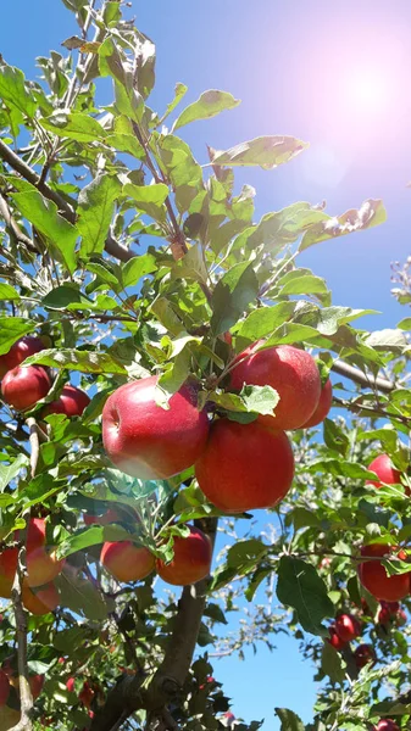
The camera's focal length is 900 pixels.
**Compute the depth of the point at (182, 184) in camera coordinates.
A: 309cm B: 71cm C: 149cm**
B: 71cm

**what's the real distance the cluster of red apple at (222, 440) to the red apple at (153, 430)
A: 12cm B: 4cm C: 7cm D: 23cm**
C: 7cm

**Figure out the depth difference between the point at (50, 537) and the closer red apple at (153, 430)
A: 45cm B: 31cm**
B: 31cm

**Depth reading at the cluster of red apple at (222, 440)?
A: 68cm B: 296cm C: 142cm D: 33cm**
A: 68cm

